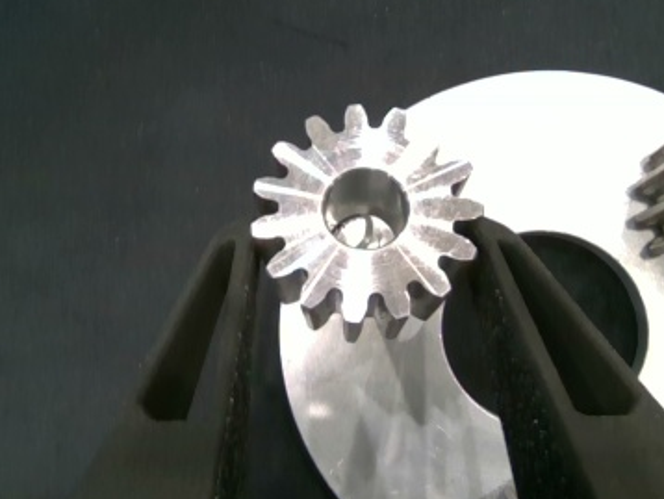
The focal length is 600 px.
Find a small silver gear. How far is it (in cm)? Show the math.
Pixel: (373, 206)
Endpoints: (272, 151), (446, 290)
Span in the image = √((446 − 272)² + (290 − 151)²) = 223 px
True span ≈ 4.0 cm
Depth = focal length × true span ÷ span in the image = 600 × 4.0 ÷ 223 = 10.8 cm
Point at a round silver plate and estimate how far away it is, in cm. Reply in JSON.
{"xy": [553, 130], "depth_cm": 16.2}
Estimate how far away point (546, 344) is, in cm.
9.4
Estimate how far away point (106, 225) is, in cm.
18.9
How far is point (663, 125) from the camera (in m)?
0.16
